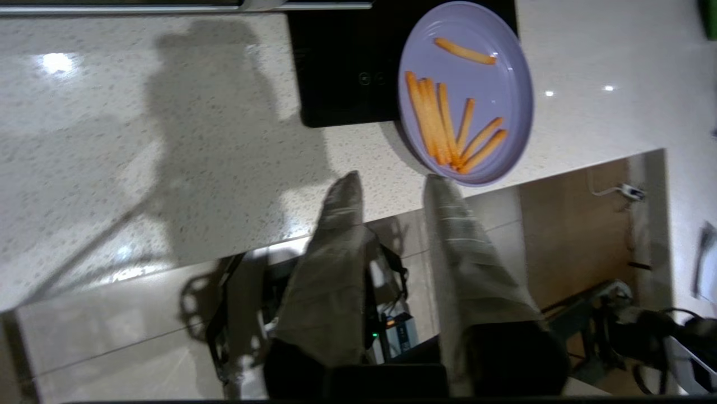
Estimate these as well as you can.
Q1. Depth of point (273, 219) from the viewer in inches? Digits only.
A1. 13.2

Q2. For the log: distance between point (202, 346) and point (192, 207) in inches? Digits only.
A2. 37.2

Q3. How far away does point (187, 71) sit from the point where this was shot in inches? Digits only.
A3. 11.7

